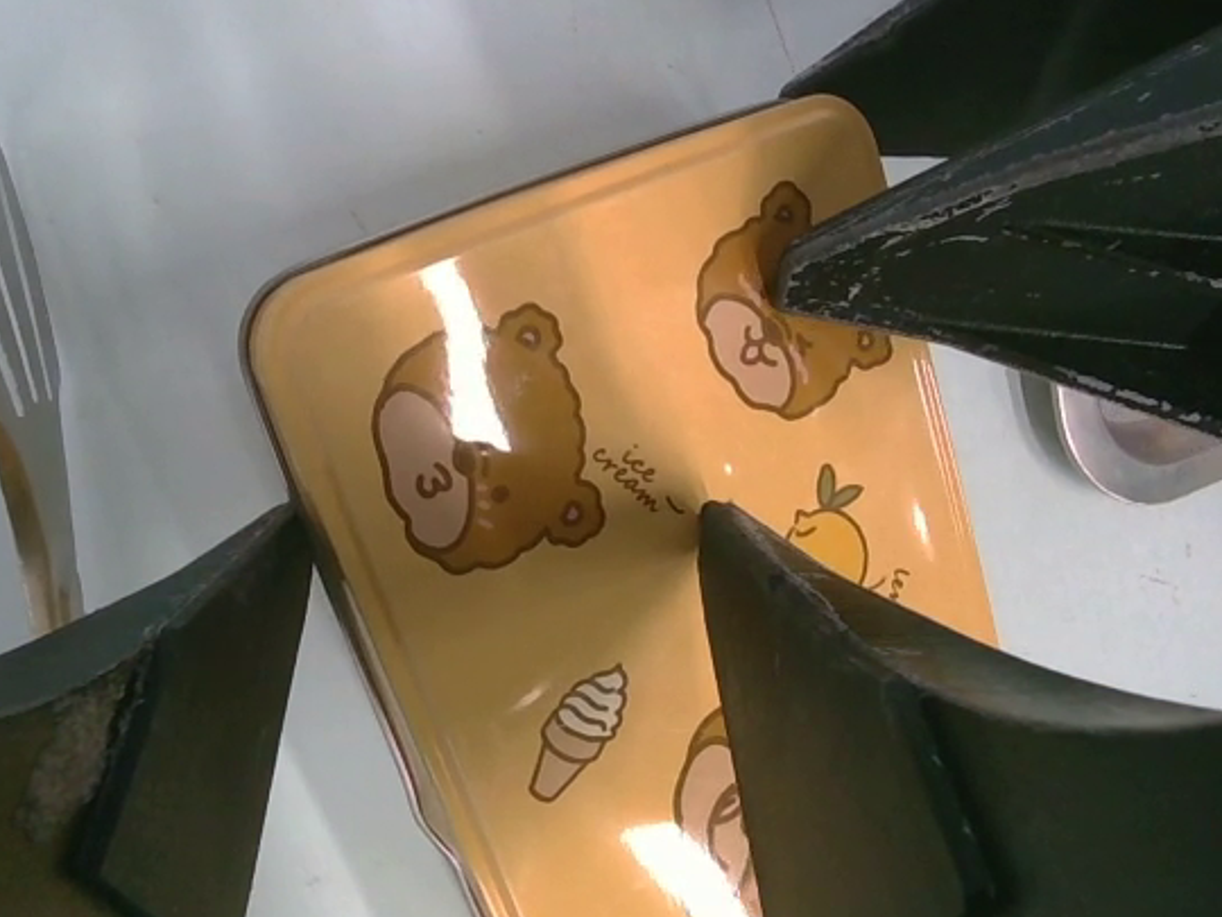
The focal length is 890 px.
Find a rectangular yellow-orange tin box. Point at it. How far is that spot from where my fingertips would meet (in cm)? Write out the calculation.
Where the fingertips would meet: pixel (501, 529), depth: about 14.9 cm
Rectangular yellow-orange tin box: pixel (551, 553), depth: about 14.7 cm
Ahead = object depth - fingertip depth = 14.7 - 14.9 = -0.2 cm
Right of the fingertips: about 0.8 cm
Down from the fingertips: about 0.4 cm
Total distance = sqrt(ahead^2 + right^2 + down^2) = sqrt((-0.2)^2 + 0.8^2 + 0.4^2) = 0.9 cm
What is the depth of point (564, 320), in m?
0.143
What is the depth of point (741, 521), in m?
0.133
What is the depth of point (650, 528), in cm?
15.2
